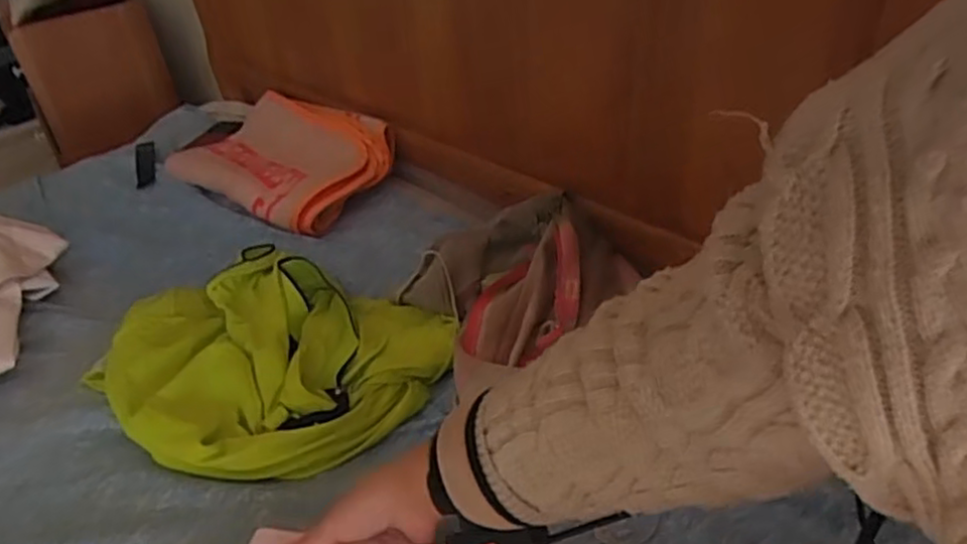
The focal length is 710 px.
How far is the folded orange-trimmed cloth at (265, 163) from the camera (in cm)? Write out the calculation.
Endpoints: (166, 167), (392, 149)
True size ≈ 36.7 cm
Size in the image = √((392 − 166)² + (167 − 149)²) = 227 px
Depth = focal length × true size ÷ size in the image = 710 × 36.7 ÷ 227 = 114.8 cm
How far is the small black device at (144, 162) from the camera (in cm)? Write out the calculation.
Endpoints: (144, 142), (145, 187)
True size ≈ 8.2 cm
Size in the image = √((145 − 144)² + (187 − 142)²) = 45 px
Depth = focal length × true size ÷ size in the image = 710 × 8.2 ÷ 45 = 129.4 cm
